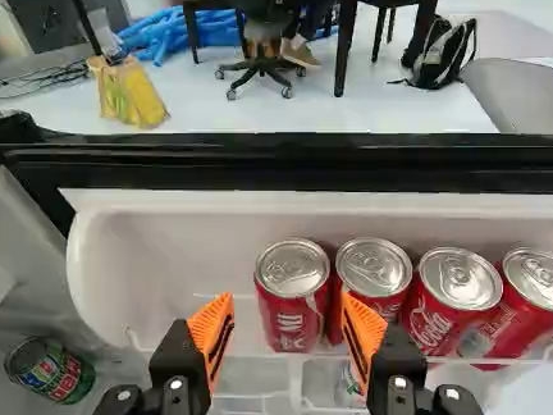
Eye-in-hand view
Q: In the real world, how wide is the end can? Round it.
A: The end can is approximately 0.05m in width.
Q: closest to cam between the end can and the door shelf?
A: Comparing how far the end can and the door shelf are from the camera, the nearer is the end can.
